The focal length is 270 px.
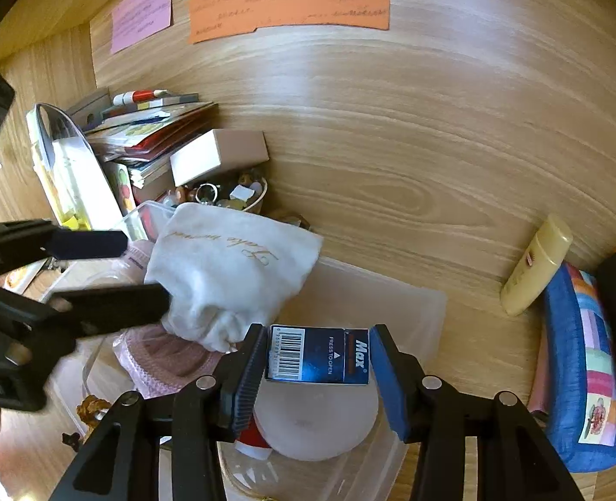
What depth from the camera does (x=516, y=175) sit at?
0.169m

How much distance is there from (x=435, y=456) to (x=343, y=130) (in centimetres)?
23.5

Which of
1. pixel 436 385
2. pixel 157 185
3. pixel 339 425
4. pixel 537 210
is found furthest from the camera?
pixel 157 185

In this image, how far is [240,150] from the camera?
22.7 cm

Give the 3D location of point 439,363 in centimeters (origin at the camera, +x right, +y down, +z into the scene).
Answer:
(10.1, 8.6, 17.4)

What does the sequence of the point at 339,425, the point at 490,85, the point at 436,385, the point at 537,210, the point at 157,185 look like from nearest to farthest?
the point at 436,385 < the point at 339,425 < the point at 490,85 < the point at 537,210 < the point at 157,185

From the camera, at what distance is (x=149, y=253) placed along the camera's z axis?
0.179m

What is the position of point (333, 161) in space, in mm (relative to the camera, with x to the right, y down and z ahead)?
(24, -84, 243)

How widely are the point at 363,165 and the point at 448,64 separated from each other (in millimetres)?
122

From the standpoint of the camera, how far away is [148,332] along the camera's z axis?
0.388 ft

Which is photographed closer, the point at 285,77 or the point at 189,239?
the point at 189,239

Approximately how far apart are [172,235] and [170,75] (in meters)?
0.245

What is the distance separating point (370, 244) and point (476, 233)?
11.2 centimetres

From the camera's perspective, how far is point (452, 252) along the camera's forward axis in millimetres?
243

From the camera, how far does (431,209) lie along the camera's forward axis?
0.228 metres

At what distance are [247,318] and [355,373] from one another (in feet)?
0.186

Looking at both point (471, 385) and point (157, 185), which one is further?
point (157, 185)

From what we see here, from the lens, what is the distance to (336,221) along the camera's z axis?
0.923 feet

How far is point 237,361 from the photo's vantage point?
3.43 inches

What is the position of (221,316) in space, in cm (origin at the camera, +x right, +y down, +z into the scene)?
(-4.0, 3.0, 11.7)

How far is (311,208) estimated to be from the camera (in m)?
0.285

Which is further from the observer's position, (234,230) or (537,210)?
(537,210)

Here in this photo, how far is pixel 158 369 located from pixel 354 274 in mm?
114
